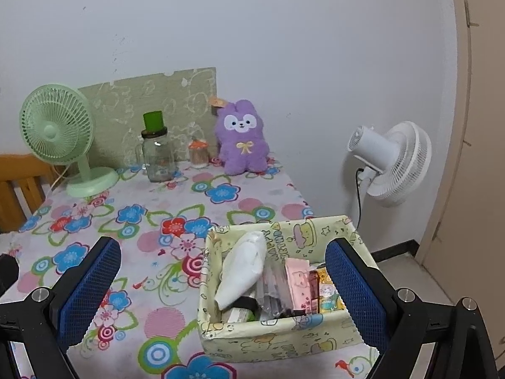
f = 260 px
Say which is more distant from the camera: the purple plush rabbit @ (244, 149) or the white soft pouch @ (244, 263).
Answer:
purple plush rabbit
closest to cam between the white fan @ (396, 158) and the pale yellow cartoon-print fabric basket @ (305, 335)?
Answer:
pale yellow cartoon-print fabric basket
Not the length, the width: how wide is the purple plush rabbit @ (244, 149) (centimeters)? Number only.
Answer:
12.1
